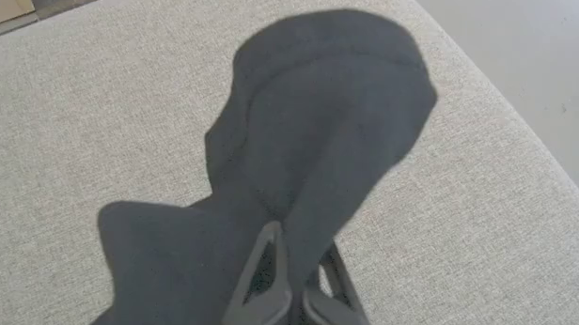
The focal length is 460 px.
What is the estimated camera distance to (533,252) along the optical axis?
11.56 inches

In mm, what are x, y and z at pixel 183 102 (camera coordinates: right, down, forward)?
(-71, -40, 312)

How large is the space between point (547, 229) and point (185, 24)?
0.291 metres

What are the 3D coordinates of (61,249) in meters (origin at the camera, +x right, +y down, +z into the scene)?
(-0.127, 0.049, 0.252)

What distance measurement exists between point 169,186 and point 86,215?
50mm

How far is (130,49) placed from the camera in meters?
0.339

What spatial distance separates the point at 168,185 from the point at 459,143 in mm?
200

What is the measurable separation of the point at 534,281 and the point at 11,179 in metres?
0.327

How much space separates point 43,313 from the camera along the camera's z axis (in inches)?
9.16

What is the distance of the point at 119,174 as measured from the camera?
28.0cm

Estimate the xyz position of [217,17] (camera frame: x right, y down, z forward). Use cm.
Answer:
(-5.4, -10.9, 35.5)

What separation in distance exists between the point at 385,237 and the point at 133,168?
0.530 ft

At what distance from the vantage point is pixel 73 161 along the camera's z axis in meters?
0.285

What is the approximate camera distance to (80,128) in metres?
0.299

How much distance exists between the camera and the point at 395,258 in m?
0.281

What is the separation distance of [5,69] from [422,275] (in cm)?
31.6

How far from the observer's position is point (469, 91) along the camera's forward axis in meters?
0.351

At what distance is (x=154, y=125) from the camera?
0.989ft
